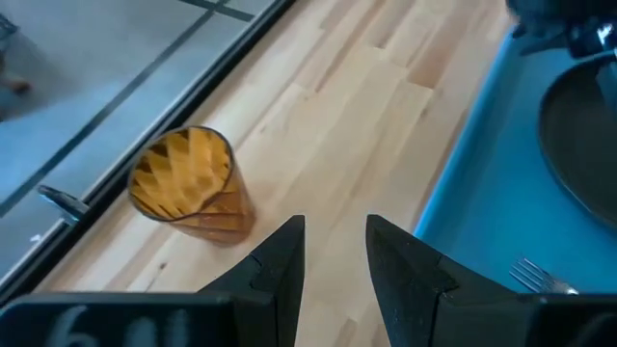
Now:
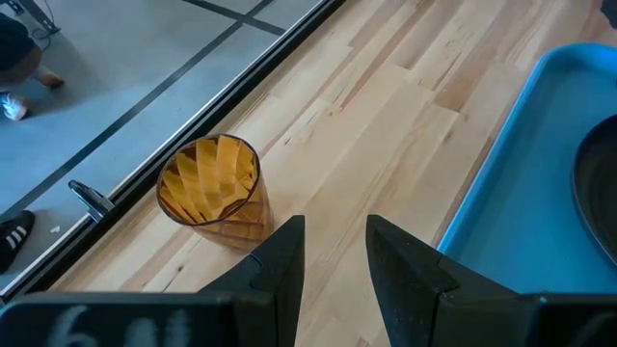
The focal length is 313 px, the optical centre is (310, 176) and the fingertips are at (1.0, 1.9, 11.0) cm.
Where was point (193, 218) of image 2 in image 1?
[170, 214]
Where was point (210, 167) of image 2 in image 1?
[182, 161]
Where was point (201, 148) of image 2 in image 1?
[172, 143]
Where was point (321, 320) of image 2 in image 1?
[306, 306]
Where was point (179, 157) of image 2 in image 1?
[149, 154]
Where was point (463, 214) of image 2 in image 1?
[442, 189]
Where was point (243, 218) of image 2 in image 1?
[222, 210]
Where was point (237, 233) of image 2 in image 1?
[217, 226]
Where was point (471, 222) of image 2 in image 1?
[450, 195]
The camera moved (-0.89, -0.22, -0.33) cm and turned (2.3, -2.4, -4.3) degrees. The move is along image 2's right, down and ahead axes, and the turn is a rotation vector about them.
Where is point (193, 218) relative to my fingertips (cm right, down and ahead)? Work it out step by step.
In image 1: (170, 214)
Lens distortion: small
Without the rotation = (170, 214) rotated by (-2.3, 2.4, 4.3) degrees = (182, 216)
Disparity in x = 182 - 193 = -11 px
Pixels from centre = 182 - 310 = -128 px
Depth = (focal length * move right - pixels from centre * move ahead) / disparity = (313 * (-0.89) - (-128) * (-0.33)) / (-11) = (-278.57 - 42.24) / (-11) = -320.81 / (-11) = 29.2 cm
Right of the camera = (x - centre x) * depth / focal length = (193 - 310) * 29.2 / 313 = -10.9 cm
Down from the camera = (y - centre y) * depth / focal length = (218 - 176) * 29.2 / 313 = 3.9 cm
Offset = (right, down, depth) - fingertips = (-10.9, 3.9, 29.2) - (1.0, 1.9, 11.0) = (-11.9, 2.0, 18.2) cm
Between the fingers? no
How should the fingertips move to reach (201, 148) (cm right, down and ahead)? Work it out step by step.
In image 1: (172, 143)
Lens distortion: small, but the point shifts too little to triangulate reliably
Depth by eye ≈ 29.4 cm
Right of the camera = (x - centre x) * depth / focal length = (201 - 310) * 29.4 / 313 = -10.2 cm
Down from the camera = (y - centre y) * depth / focal length = (148 - 176) * 29.4 / 313 = -2.6 cm
Offset = (right, down, depth) - fingertips = (-10.2, -2.6, 29.4) - (1.0, 1.9, 11.0) = (-11.2, -4.5, 18.4) cm
Between the fingers? no
